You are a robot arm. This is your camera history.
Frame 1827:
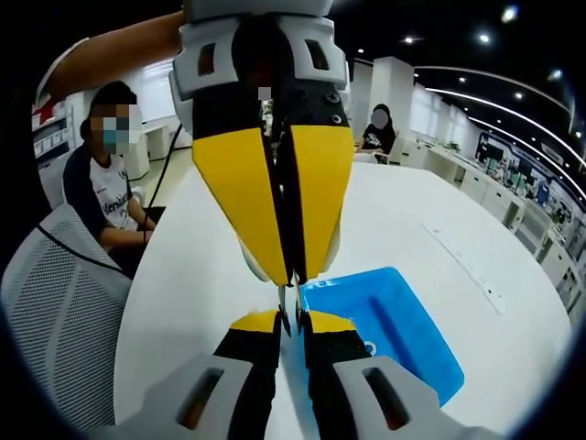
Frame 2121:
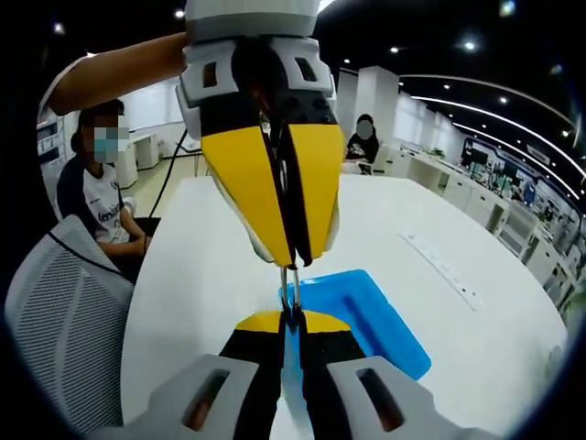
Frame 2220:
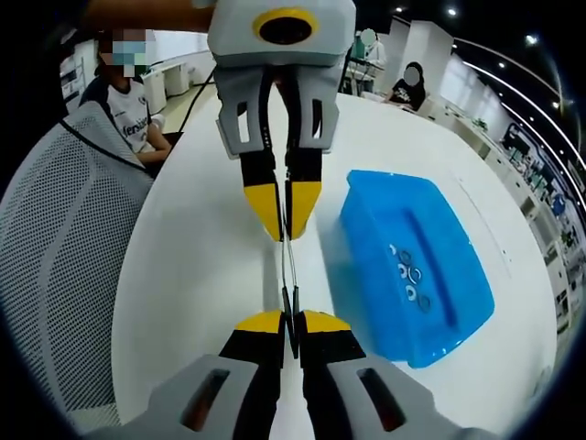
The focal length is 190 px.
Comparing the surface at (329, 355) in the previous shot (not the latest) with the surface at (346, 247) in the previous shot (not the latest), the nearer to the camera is the surface at (329, 355) in the previous shot (not the latest).
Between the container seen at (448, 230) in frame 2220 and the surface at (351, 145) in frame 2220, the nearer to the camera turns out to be the container seen at (448, 230) in frame 2220.
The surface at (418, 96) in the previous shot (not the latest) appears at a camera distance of 12 ft.
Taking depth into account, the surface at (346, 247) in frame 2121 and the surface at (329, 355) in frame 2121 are 1 ft apart.
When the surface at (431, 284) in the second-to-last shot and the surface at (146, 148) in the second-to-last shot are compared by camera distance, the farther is the surface at (146, 148) in the second-to-last shot.
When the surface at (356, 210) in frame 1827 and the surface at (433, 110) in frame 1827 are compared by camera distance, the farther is the surface at (433, 110) in frame 1827.
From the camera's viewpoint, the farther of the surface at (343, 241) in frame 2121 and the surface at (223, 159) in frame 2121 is the surface at (343, 241) in frame 2121.
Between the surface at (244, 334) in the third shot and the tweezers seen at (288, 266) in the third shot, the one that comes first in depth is the surface at (244, 334) in the third shot.
